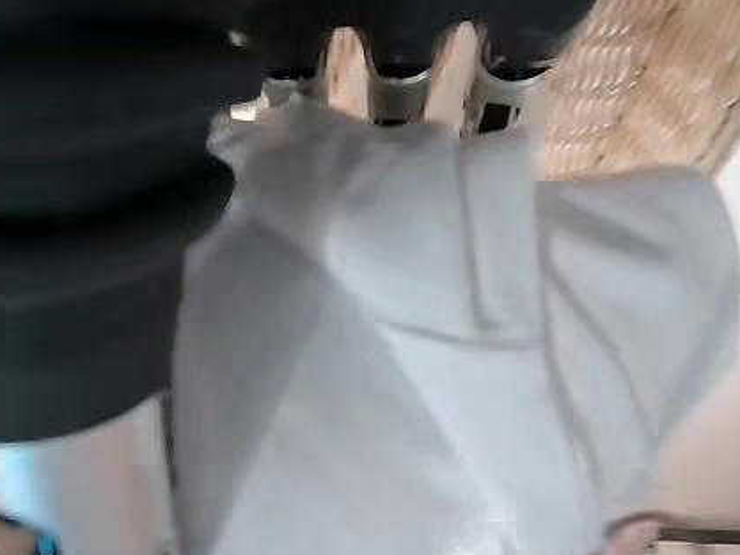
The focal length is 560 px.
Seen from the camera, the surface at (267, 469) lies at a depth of 97 mm.
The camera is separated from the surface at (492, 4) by 82 mm.
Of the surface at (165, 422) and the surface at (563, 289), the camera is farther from the surface at (563, 289).
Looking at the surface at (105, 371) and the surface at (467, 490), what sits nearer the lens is the surface at (105, 371).
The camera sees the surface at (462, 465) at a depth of 106 mm.
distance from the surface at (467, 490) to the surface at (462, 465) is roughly 5 mm
